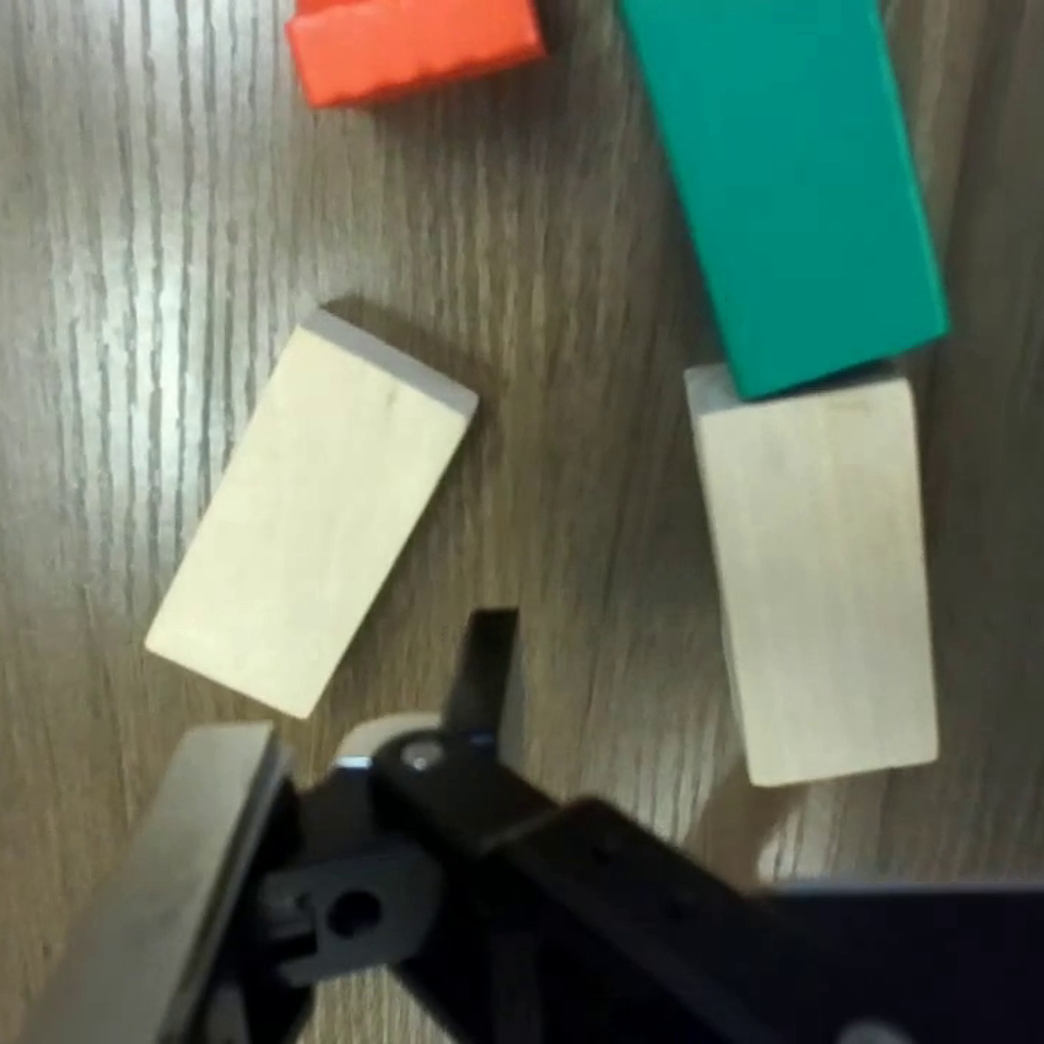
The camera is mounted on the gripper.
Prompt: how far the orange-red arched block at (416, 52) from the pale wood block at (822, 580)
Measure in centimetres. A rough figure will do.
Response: Approx. 9 cm

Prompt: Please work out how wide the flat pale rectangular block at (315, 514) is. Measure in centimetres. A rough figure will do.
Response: Approx. 3 cm

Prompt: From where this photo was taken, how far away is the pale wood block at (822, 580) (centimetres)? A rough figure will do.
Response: Approx. 16 cm

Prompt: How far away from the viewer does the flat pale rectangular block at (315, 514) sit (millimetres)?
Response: Approx. 163 mm

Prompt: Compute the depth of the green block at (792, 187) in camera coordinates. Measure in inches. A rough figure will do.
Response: Approx. 5 in

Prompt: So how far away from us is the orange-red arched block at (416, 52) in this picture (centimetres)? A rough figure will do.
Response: Approx. 13 cm

